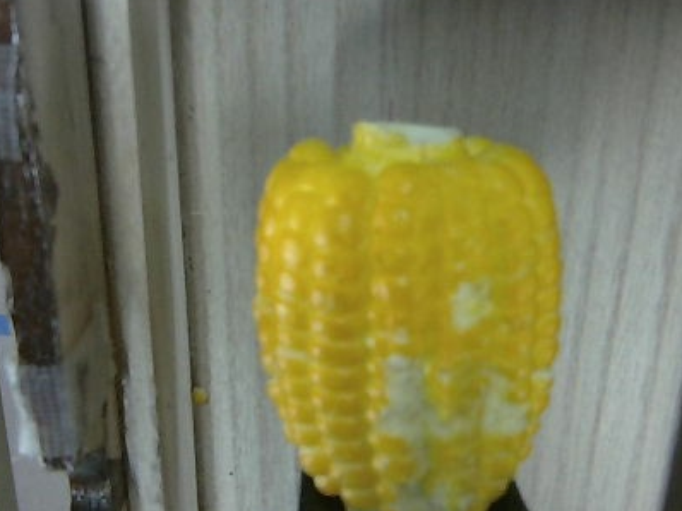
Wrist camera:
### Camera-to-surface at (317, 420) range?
126 millimetres.

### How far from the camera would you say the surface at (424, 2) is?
195 millimetres.

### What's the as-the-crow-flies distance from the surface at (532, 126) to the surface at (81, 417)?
130 millimetres.

